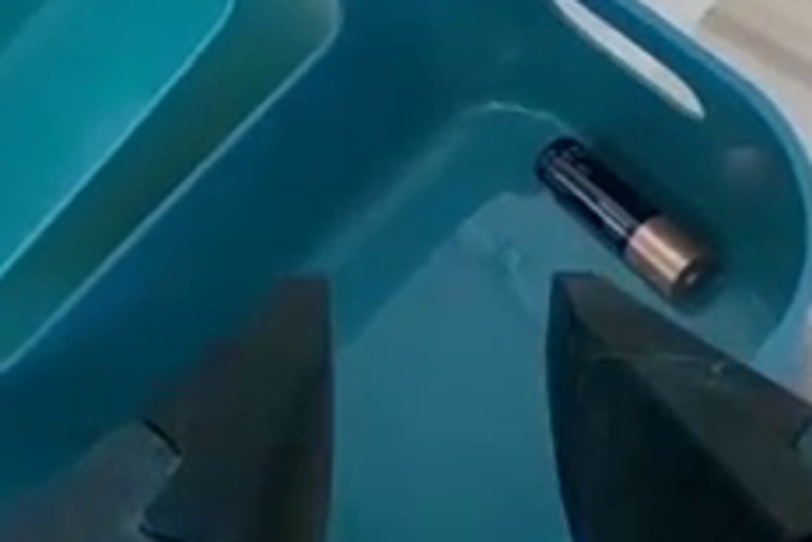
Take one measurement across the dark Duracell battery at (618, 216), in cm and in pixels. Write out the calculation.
Physical size ≈ 4.9 cm
Opposite edges: (544, 156), (699, 282)
Apparent size = √((699 - 544)² + (282 - 156)²) = 200 px
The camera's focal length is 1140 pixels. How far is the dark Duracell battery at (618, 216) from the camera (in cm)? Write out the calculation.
Distance = focal length · physical size / apparent size = 1140 · 4.9 / 200 = 27.9 cm
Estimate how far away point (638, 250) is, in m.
0.262
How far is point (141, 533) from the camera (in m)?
0.061
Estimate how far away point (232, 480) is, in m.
0.067
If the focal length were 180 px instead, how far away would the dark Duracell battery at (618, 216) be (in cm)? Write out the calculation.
Distance = focal length · physical size / apparent size = 180 · 4.9 / 200 = 4.4 cm
